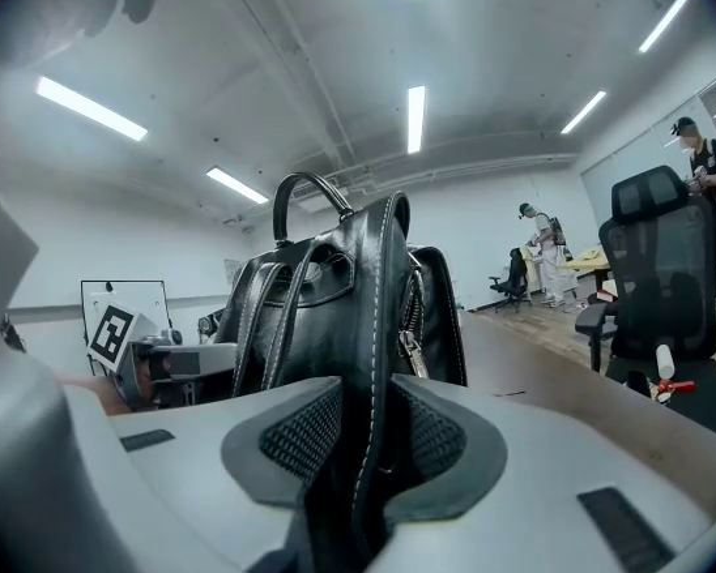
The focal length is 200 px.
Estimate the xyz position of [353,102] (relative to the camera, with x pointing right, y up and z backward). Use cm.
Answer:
(-9.5, 279.5, -231.5)

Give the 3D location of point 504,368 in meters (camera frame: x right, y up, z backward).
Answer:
(0.319, -0.184, -0.355)

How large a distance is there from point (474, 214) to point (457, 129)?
1.876 m

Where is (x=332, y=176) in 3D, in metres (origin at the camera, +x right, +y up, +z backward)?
(-0.484, 2.029, -3.344)

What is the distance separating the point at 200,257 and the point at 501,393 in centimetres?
456.7

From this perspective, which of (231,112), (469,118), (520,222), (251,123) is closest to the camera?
(231,112)

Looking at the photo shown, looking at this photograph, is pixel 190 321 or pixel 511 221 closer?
pixel 190 321

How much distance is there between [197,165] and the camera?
2341 millimetres

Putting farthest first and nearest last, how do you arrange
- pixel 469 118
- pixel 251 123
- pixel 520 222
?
pixel 520 222 → pixel 469 118 → pixel 251 123

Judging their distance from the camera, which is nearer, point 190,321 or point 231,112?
point 231,112

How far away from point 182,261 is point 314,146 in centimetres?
312.9

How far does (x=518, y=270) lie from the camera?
2.672 meters

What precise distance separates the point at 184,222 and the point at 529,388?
469.9cm

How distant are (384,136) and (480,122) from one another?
2.117 meters

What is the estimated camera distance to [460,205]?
144.06 inches

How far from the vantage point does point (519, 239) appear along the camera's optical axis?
331.5 centimetres

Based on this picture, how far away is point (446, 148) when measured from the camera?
3323 millimetres

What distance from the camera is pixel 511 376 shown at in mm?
318

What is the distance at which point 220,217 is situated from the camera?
3.718 metres

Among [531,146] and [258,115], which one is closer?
[258,115]

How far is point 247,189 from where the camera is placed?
268.5 centimetres

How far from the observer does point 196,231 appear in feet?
10.630

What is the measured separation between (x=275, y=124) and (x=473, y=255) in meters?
4.179
